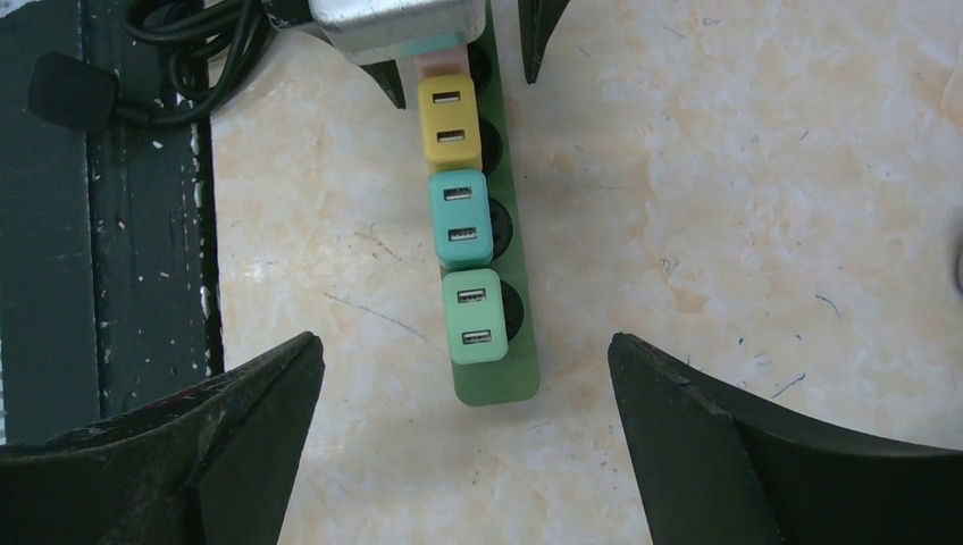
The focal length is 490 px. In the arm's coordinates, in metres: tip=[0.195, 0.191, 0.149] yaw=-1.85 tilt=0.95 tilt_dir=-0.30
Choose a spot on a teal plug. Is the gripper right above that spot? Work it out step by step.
Teal plug: at (455, 186)
Spot straight below the gripper: (465, 335)
Offset right in the picture: about -0.005 m
Offset up in the picture: about 0.065 m
Picture right, in the arm's axes = (cos(yaw), sin(yaw)) = (cos(-1.85), sin(-1.85)) = (-0.276, -0.961)
Picture up, in the arm's axes = (-sin(yaw), cos(yaw)) = (0.961, -0.276)
Move = offset right * picture right + offset up * picture up = -0.005 * (-0.276, -0.961) + 0.065 * (0.961, -0.276) = (0.064, -0.013) m
New position = tip + move = (0.195, 0.191) + (0.064, -0.013) = (0.259, 0.178) m
Distance to move = sqrt(0.064^2 + (-0.013)^2) = 0.065 m
Lined up (within 0.02 m)? 0.065 >= 0.02, so no
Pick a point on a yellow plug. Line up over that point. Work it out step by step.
Yellow plug: at (446, 91)
Spot straight below the gripper: (465, 335)
Offset right in the picture: about -0.010 m
Offset up in the picture: about 0.108 m
Picture right, in the arm's axes = (cos(yaw), sin(yaw)) = (cos(-1.85), sin(-1.85)) = (-0.276, -0.961)
Picture up, in the arm's axes = (-sin(yaw), cos(yaw)) = (0.961, -0.276)
Move = offset right * picture right + offset up * picture up = -0.010 * (-0.276, -0.961) + 0.108 * (0.961, -0.276) = (0.107, -0.020) m
New position = tip + move = (0.195, 0.191) + (0.107, -0.020) = (0.302, 0.171) m
Distance to move = sqrt(0.107^2 + (-0.020)^2) = 0.109 m
Lined up before the move (within 0.02 m)? 0.109 >= 0.02, so no
